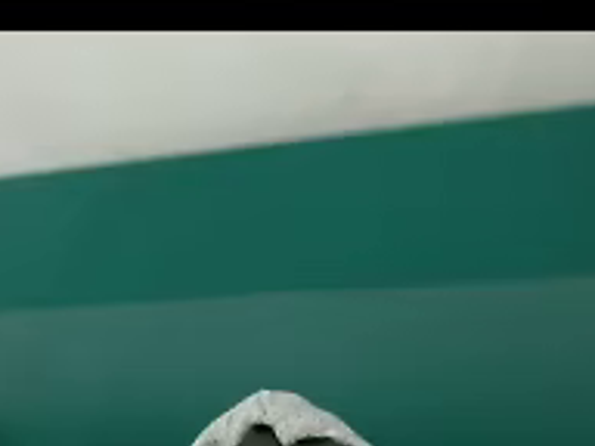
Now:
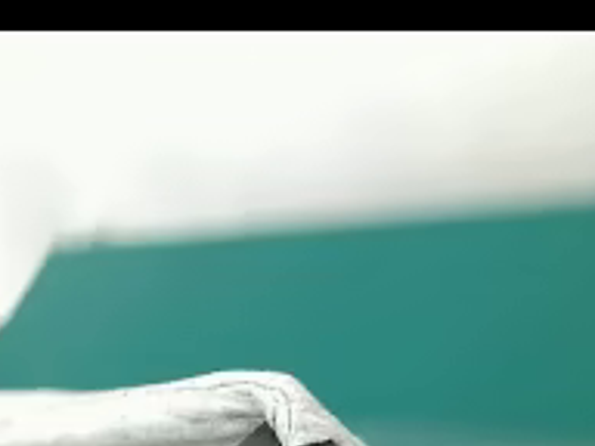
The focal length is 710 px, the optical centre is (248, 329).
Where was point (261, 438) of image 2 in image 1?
on the gripper
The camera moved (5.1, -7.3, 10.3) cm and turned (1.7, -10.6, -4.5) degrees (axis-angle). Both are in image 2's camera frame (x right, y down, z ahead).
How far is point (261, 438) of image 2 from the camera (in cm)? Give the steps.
In image 1: it moves with the camera, so can't triangulate
Estimated depth ≈ 15.0 cm
